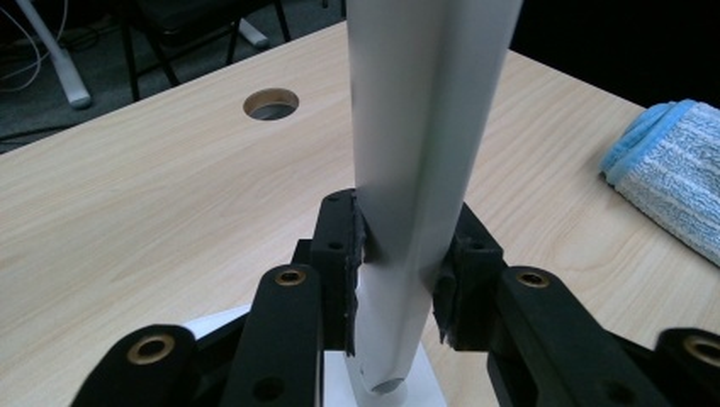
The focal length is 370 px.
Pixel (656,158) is 41 mm above the work surface.
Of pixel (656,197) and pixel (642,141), pixel (642,141) is higher.
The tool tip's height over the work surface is 105 mm.
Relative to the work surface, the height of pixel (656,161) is 40 mm.
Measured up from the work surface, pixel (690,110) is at 61 mm.
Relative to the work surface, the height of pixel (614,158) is 26 mm.
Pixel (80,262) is 0 mm above the work surface.
